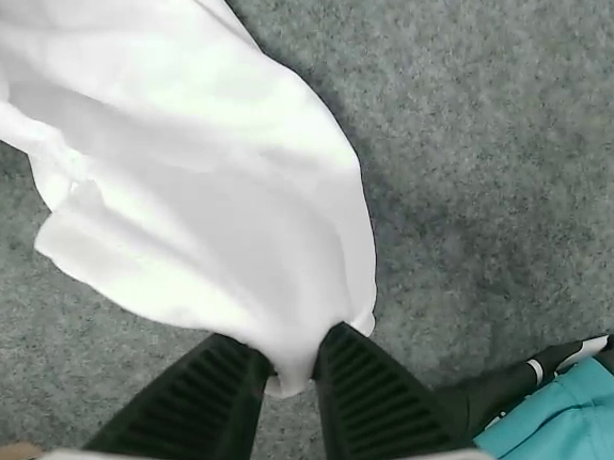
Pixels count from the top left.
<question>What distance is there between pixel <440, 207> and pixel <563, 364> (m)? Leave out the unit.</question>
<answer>0.125</answer>
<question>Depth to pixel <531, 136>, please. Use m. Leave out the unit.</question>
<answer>0.262</answer>
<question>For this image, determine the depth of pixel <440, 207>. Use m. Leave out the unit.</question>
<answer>0.263</answer>
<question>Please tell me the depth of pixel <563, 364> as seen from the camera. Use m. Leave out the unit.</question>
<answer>0.284</answer>
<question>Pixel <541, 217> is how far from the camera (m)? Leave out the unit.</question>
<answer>0.272</answer>
